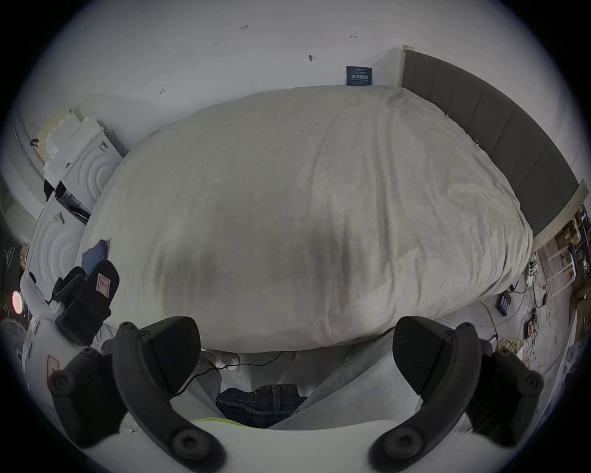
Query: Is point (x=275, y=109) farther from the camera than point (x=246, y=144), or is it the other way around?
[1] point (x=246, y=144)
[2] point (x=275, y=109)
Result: 2
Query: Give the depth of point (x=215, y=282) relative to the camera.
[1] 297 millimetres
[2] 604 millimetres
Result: 1
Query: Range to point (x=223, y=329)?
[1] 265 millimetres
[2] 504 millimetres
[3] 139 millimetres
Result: 1
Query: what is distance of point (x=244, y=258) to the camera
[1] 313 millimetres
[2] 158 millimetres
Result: 1
